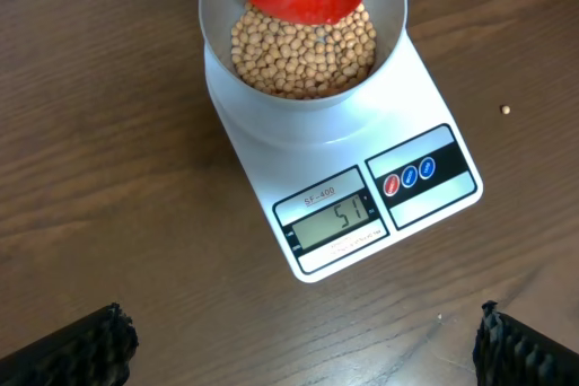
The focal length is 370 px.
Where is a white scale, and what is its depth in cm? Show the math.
Position in the image: (332, 147)
Opposite edges: (245, 171), (433, 83)
Apparent span = √((433 − 245)² + (171 − 83)²) = 208 px
True span ≈ 15.1 cm
Distance = focal length × true span / apparent span = 370 × 15.1 / 208 = 26.9 cm
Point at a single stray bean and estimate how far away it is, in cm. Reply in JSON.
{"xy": [505, 110], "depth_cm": 28.8}
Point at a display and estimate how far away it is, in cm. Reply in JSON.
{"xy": [332, 220], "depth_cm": 25.9}
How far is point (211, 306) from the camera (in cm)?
26.8
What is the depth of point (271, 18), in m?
0.244
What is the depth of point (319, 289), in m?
0.270
